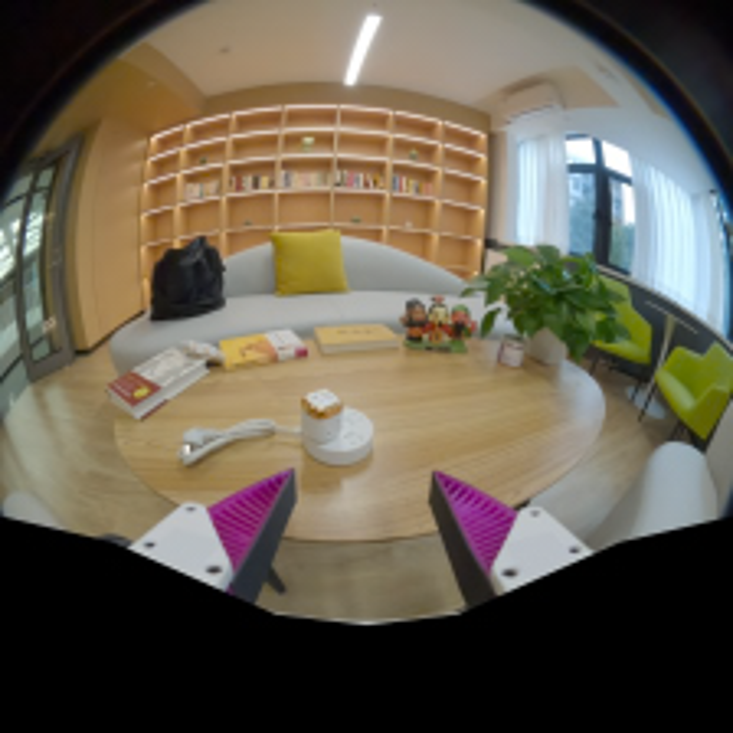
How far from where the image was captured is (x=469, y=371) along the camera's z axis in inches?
25.40

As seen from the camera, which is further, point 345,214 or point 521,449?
point 345,214

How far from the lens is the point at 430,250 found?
2979mm

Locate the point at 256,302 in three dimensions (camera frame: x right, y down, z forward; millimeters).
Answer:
(-536, -306, 1302)

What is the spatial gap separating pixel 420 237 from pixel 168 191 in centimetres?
298.1

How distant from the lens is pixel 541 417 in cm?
48.2

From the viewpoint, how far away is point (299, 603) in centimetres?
50.0

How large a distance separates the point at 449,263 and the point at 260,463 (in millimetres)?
3347

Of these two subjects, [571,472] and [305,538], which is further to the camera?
[571,472]

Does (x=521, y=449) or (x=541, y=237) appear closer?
(x=521, y=449)

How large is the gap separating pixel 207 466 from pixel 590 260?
0.878 metres

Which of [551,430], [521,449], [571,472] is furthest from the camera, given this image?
[571,472]

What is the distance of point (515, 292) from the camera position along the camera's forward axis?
0.752 m

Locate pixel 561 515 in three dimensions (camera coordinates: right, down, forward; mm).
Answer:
(677, 523, 712)

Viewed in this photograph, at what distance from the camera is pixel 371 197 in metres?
2.675

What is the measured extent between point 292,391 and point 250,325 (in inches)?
22.54

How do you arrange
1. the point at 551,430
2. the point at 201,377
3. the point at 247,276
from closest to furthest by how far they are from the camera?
the point at 551,430 → the point at 201,377 → the point at 247,276

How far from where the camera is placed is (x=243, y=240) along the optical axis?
8.505ft

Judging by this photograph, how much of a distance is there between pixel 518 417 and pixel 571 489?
0.717 m

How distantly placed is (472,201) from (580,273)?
295.8cm

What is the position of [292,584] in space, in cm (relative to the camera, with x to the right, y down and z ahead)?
(-19.1, 56.2, 55.2)

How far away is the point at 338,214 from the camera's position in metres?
2.679

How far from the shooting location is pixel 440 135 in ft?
7.464
